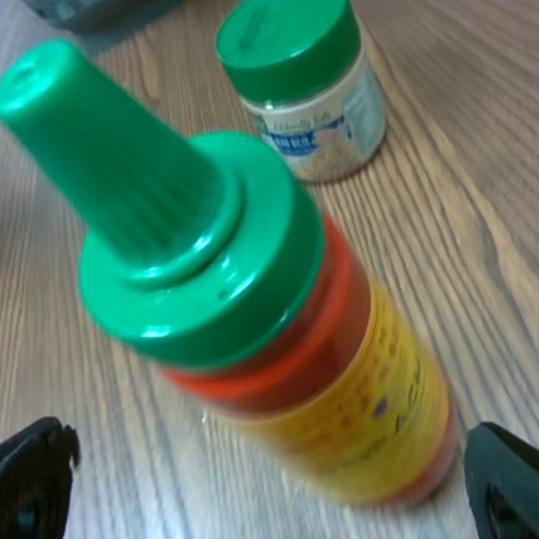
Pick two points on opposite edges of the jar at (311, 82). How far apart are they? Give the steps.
Real size ~ 6.3 cm
Edges: (244, 105), (369, 64)
Size in the image = sqrt((369 - 244)**2 + (105 - 64)**2) = 132 px
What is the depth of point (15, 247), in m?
0.360
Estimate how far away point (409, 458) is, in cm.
13.3
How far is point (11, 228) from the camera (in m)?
0.375
